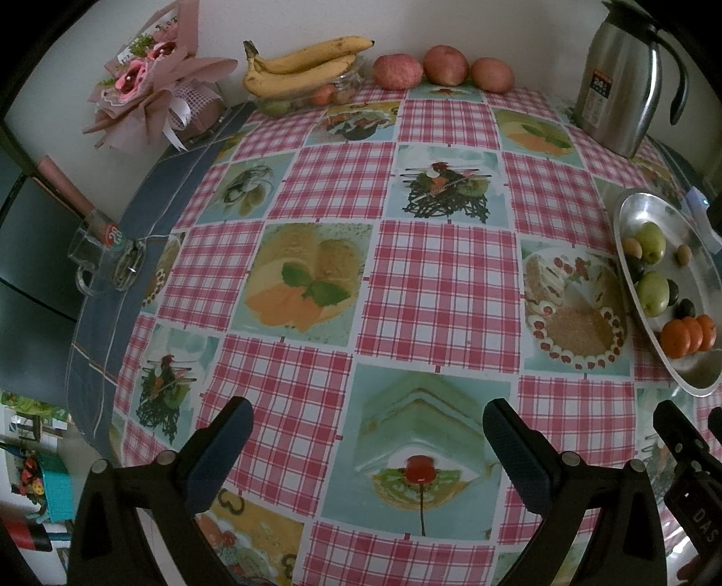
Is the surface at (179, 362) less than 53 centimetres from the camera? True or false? True
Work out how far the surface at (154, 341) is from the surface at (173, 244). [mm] 135 millimetres
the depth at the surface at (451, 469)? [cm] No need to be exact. 16 centimetres
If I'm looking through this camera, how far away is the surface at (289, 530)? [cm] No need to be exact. 16 centimetres
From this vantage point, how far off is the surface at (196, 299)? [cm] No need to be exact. 25 centimetres
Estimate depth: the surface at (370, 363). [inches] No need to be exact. 8 inches
